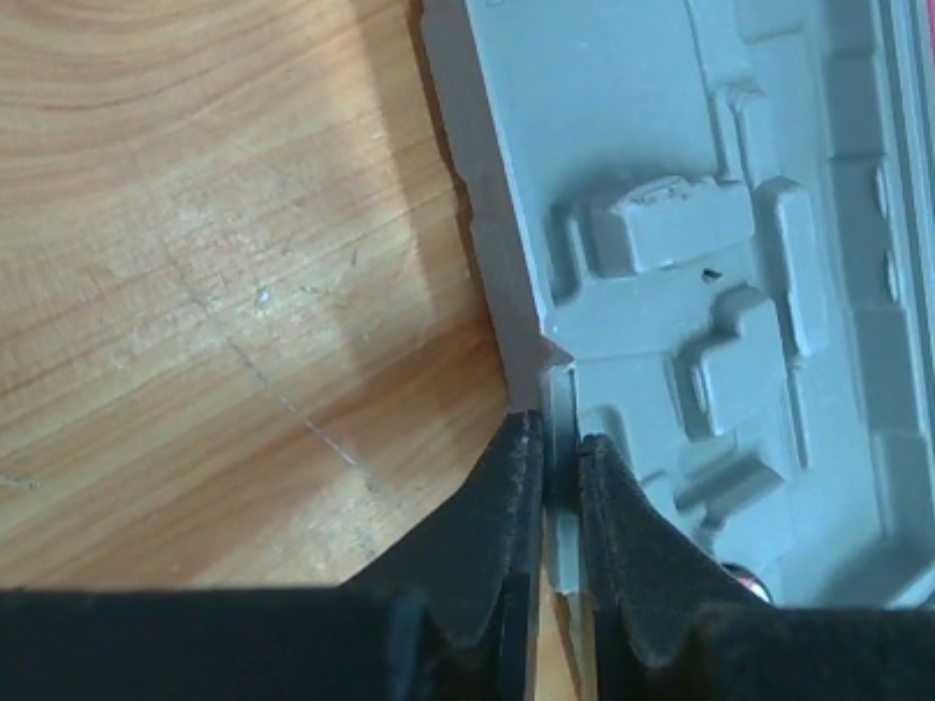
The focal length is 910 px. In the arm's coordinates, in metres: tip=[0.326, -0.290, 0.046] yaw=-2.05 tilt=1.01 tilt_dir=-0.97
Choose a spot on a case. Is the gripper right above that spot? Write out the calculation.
Case: pixel (707, 156)
Spot straight below the gripper: (453, 419)
Gap right in the image ≈ 0.060 m
Gap up in the image ≈ 0.057 m
Image right, in the arm's axes = (cos(yaw), sin(yaw)) = (cos(-2.05), sin(-2.05)) = (-0.461, -0.887)
Image up, in the arm's axes = (-sin(yaw), cos(yaw)) = (0.887, -0.461)
Move = gap right · image right + gap up · image up = 0.060 · (-0.461, -0.887) + 0.057 · (0.887, -0.461) = (0.023, -0.079) m
Goal = tip + move = (0.326, -0.290) + (0.023, -0.079) = (0.349, -0.369) m
Length of the move = √(0.023² + (-0.079)²) = 0.082 m
Lined up (within 0.02 m)? 0.082 ≥ 0.02, so no
